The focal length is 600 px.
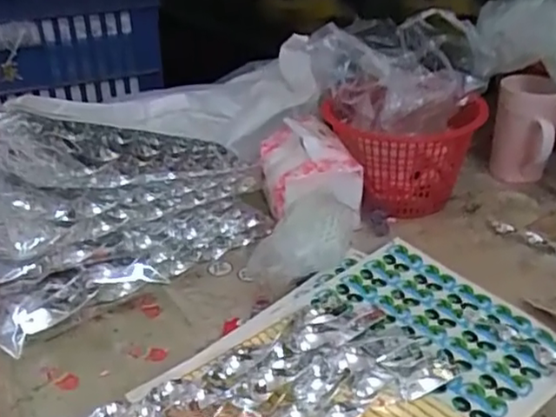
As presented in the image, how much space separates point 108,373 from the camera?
530mm

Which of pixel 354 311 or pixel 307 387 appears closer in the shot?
pixel 307 387

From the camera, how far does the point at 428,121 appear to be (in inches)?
29.87

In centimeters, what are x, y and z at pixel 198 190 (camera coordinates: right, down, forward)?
(-9.2, -2.1, 69.5)

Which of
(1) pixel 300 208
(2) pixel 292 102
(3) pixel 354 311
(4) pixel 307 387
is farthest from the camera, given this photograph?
(2) pixel 292 102

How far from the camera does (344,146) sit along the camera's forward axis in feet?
2.404

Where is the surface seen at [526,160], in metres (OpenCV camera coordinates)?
(0.329, -0.064, 0.804)

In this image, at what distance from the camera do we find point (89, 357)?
0.548 meters

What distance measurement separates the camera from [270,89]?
948mm

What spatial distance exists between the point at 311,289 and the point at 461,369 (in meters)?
0.165

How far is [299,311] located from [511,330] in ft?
0.626

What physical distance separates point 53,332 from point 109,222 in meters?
0.121

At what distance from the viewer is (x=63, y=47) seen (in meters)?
1.136

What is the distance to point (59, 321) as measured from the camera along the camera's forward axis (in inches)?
22.33

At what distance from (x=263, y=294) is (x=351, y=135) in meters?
0.227

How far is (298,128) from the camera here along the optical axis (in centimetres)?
76.9

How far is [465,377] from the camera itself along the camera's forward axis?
497mm

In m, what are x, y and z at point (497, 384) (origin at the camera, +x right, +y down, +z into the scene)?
(0.177, 0.142, 0.491)

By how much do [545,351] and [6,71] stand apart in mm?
977

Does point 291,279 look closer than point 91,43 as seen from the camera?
Yes

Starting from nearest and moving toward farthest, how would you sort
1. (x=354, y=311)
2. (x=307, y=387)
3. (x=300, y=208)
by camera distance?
(x=307, y=387)
(x=354, y=311)
(x=300, y=208)

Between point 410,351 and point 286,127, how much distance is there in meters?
0.367
